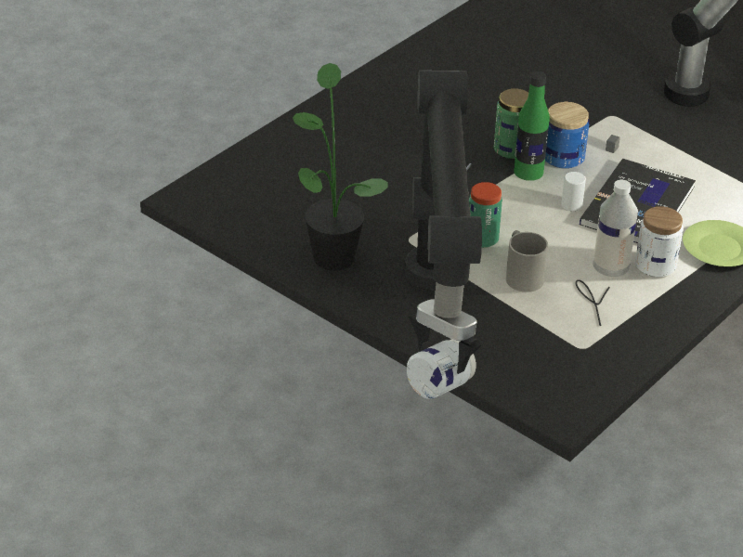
Input: What depth would a depth sensor at the camera report for the bottle @ (616, 232)?
Options: 3.25 m | 1.66 m
Output: 3.25 m
Input: What is the range offset of pixel (79, 97) behind pixel (532, 407)?
Options: 2.17 m | 4.39 m | 17.92 m | 8.87 m
Output: 2.17 m
Input: Depth to the jar @ (488, 209), please.
Options: 2.04 m | 3.31 m
Output: 3.31 m
Input: Estimate how far from the lens pixel (54, 519) is.
Options: 6.01 m | 3.91 m
Output: 3.91 m
Input: Please give distance of the bottle @ (616, 232) from the jar @ (488, 209).
Options: 0.39 m | 0.64 m | 0.24 m
Output: 0.24 m
Input: Is pixel (524, 248) set back farther from the camera than pixel (459, 407)?
Options: No | Yes
Output: No
Input: Say which is nearer to the lens: pixel (569, 174) or pixel (244, 58).
Options: pixel (244, 58) | pixel (569, 174)
Output: pixel (569, 174)
